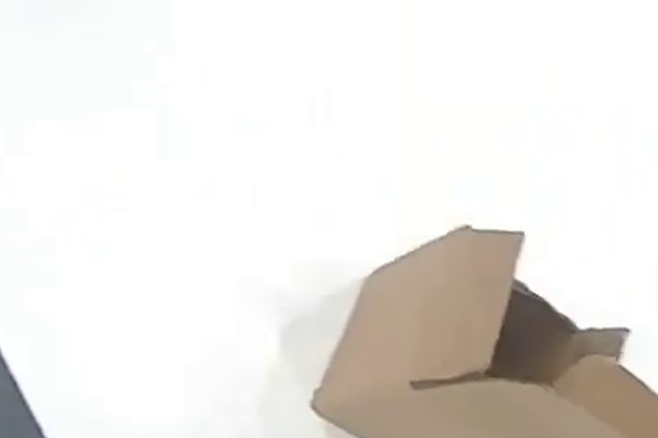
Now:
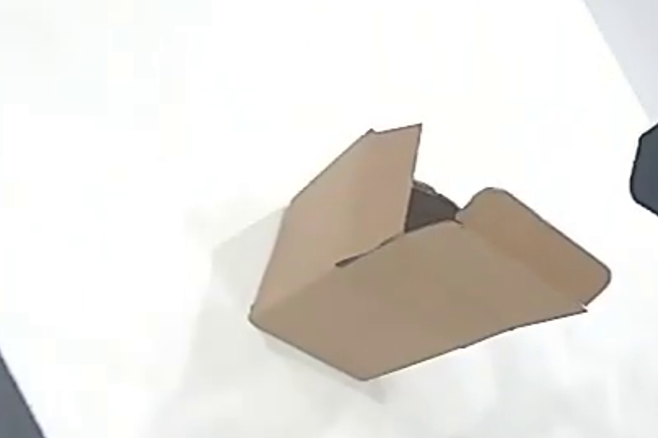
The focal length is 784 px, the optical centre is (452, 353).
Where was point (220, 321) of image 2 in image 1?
[281, 404]
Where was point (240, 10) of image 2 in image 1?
[344, 49]
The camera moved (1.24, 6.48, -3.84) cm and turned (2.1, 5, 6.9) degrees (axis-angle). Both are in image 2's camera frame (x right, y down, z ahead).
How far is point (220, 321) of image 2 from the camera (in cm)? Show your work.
Match in image 1: (281, 404)
Lens distortion: small
Corrected for the turn = (281, 404) rotated by (-2.1, -5, -6.9) degrees = (217, 459)
Shift in y = 459 - 321 = 138 px
Pixels from centre = 459 - 353 = 106 px
Depth = (focal length * move down - pixels from centre * move ahead) / shift = (784 * 6.48 - 106 * (-3.84)) / 138 = (5080.32 - (-407.04)) / 138 = 5487.36 / 138 = 39.8 cm
